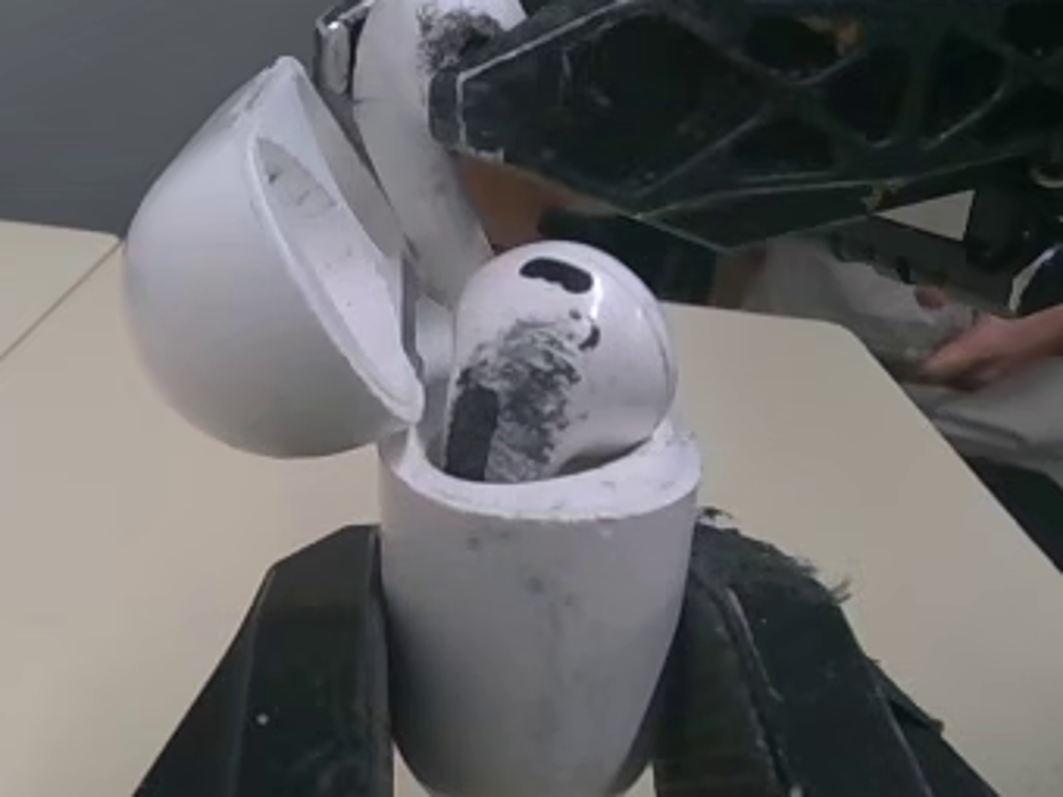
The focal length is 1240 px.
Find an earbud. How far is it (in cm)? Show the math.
Pixel: (564, 370)
Edges: (551, 476), (576, 246)
Size in pixels = √((576 − 551)² + (476 − 246)²) = 231 px
True size ≈ 1.4 cm
Depth = focal length × true size ÷ size in pixels = 1240 × 1.4 ÷ 231 = 7.5 cm
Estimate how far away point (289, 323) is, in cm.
7.1
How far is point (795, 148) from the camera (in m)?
0.102
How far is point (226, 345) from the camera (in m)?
0.073
